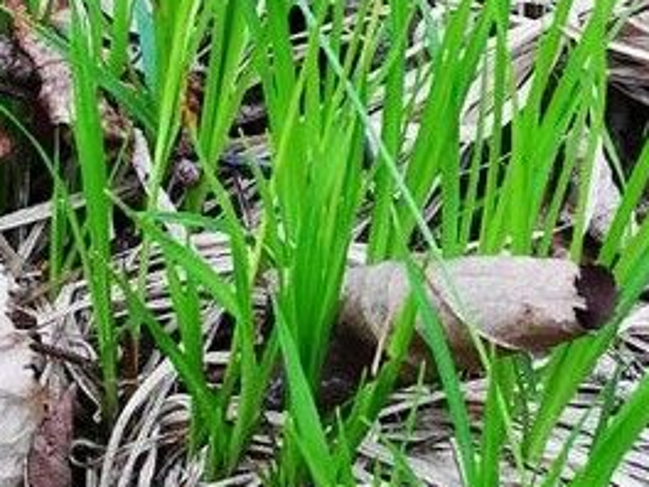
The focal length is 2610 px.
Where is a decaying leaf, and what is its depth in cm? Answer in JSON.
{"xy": [475, 303], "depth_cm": 52.0}
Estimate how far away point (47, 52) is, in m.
0.613
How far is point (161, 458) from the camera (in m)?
0.593
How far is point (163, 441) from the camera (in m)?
0.589
